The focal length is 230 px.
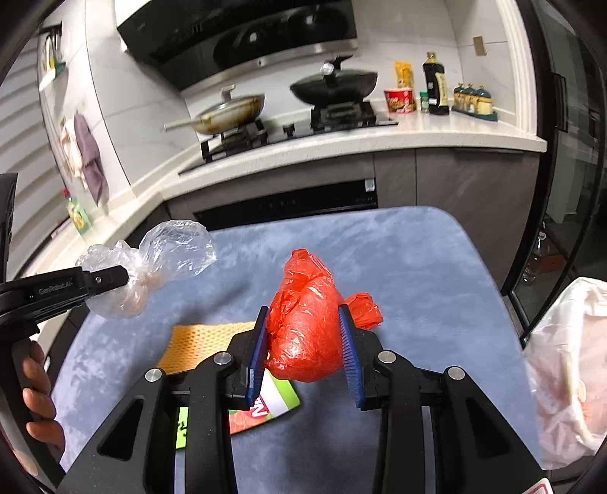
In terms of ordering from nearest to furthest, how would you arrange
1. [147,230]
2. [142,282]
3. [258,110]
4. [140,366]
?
[142,282] < [140,366] < [147,230] < [258,110]

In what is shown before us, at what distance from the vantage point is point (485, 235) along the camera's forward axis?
26.12 inches

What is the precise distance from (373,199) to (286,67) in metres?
0.790

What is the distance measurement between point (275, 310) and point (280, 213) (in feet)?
2.006

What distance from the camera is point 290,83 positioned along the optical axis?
890mm

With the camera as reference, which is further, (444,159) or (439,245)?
(444,159)

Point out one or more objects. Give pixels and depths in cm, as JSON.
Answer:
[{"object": "bright red bag", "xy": [303, 326], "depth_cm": 10.2}]

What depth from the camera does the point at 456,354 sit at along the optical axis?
16.7 centimetres

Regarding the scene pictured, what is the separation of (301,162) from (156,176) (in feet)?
2.074

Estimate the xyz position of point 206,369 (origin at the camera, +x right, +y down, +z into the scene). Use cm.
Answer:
(-3.3, 3.8, 6.7)

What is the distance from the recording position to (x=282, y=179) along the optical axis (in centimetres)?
63.0

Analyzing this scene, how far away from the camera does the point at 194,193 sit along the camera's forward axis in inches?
26.61

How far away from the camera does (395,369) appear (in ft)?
0.221

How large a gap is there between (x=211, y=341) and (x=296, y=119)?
1.062m

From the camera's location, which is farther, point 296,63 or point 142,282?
point 296,63

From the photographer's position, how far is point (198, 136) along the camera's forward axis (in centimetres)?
108.6

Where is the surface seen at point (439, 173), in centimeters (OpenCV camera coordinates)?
(38.0, -23.1, 56.0)

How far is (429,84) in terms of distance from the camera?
612mm
